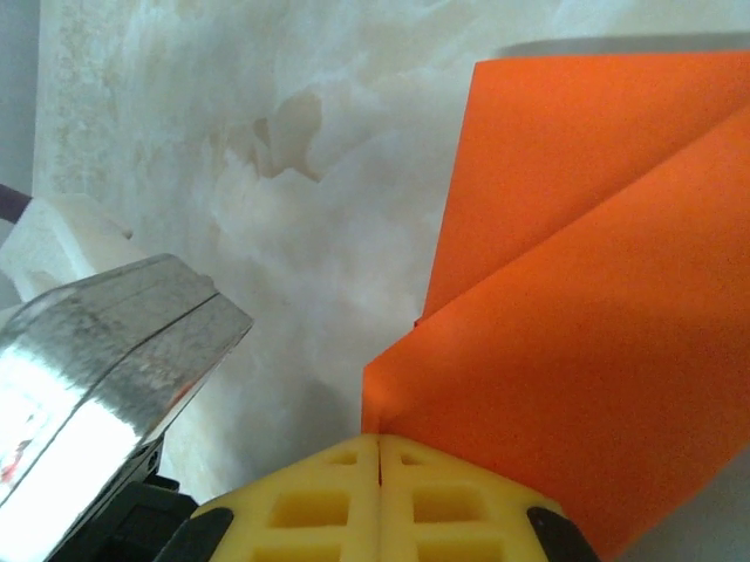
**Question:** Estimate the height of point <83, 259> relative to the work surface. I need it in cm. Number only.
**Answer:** 6.2

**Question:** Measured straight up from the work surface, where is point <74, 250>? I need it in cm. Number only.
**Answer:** 6.3

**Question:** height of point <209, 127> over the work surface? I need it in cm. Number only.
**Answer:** 0.0

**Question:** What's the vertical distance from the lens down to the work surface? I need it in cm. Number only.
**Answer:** 8.3

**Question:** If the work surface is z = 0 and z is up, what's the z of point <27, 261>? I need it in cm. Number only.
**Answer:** 6.8

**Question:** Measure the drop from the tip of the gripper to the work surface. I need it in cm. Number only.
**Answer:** 1.7

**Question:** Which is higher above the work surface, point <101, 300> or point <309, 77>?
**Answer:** point <101, 300>

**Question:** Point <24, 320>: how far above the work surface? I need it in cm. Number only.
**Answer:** 7.4

